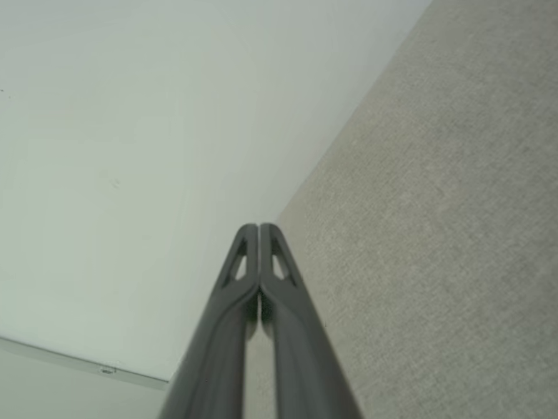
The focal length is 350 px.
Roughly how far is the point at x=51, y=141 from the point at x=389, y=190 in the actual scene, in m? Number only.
0.611
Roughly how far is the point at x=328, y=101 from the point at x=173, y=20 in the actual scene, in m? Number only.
0.282
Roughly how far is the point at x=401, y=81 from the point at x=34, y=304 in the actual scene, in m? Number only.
0.980
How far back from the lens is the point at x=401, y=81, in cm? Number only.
31.9
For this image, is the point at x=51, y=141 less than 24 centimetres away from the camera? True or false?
false
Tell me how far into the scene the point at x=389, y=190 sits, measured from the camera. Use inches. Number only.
10.4
